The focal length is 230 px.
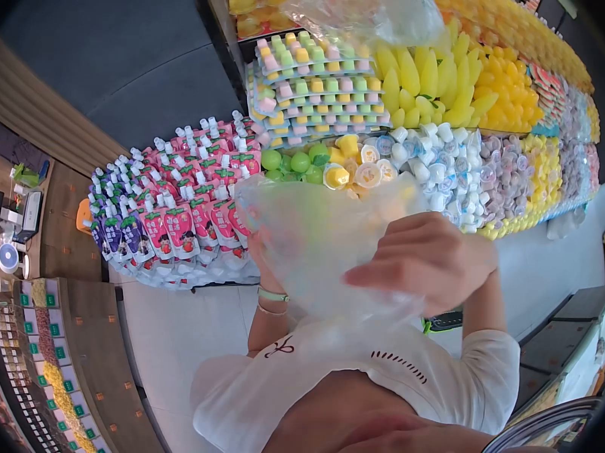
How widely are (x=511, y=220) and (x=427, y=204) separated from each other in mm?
408

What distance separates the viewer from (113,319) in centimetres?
123.3

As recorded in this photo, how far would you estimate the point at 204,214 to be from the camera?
458 mm

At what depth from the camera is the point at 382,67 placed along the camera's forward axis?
0.40 m

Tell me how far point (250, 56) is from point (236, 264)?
1.717 ft

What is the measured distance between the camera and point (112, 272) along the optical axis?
4.957ft

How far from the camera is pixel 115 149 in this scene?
42.0 centimetres

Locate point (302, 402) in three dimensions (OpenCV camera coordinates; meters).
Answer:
(0.001, 0.176, 0.181)

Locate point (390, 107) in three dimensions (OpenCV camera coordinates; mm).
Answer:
(195, -260, 431)

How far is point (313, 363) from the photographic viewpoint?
0.25 m

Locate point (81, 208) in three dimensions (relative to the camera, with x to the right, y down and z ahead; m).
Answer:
(-1.750, -0.136, 1.196)

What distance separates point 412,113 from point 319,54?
9.45 inches

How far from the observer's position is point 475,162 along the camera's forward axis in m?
0.46

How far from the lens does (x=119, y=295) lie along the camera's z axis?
1.41 m

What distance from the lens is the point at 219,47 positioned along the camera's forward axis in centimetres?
28.4

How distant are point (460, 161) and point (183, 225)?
26.54 inches
